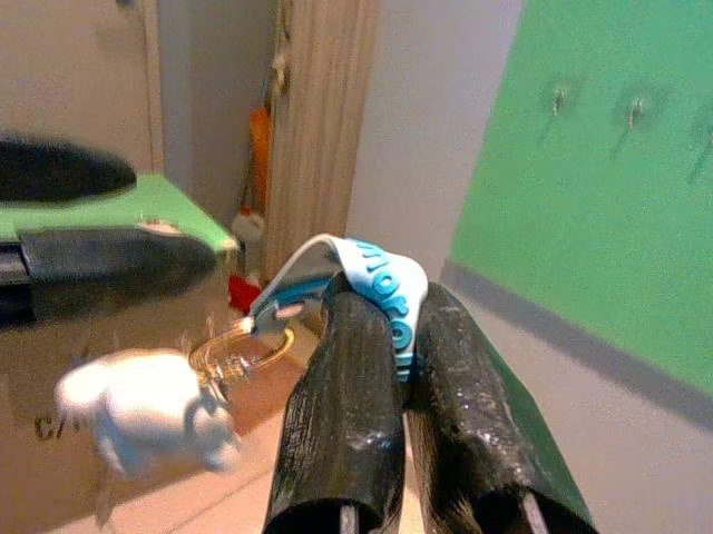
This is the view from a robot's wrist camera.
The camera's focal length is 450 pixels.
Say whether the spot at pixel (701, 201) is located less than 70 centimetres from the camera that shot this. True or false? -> true
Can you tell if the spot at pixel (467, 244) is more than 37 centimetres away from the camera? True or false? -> true
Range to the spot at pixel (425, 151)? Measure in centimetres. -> 81.5 centimetres.
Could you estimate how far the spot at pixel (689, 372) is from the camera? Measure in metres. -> The camera is 0.579 metres from the spot at pixel (689, 372).
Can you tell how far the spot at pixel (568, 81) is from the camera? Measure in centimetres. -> About 60.7 centimetres from the camera.
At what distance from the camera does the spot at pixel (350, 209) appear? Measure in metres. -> About 0.965 metres from the camera.
